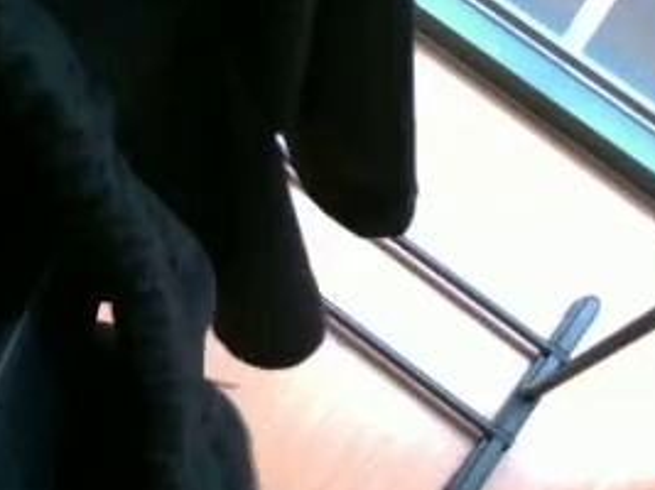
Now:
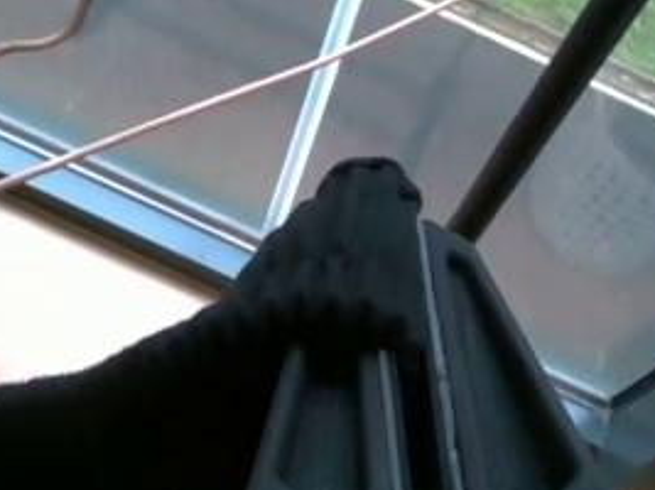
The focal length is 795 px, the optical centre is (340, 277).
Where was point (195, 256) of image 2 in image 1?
[535, 93]
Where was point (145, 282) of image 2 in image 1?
[483, 110]
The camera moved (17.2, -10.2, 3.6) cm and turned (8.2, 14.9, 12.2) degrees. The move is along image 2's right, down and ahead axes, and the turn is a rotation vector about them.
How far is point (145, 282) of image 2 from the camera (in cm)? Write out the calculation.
In image 1: (483, 110)
Lens distortion: small
Without the rotation = (483, 110) rotated by (-8.2, -14.9, -12.2) degrees = (250, 223)
Shift in x = 250 - 145 = 105 px
Pixels from centre = 250 - 340 = -90 px
Depth = (focal length * move right - pixels from centre * move ahead) / shift = (795 * 17.2 - (-90) * 3.6) / 105 = (13674 - (-324)) / 105 = 13998 / 105 = 133.3 cm
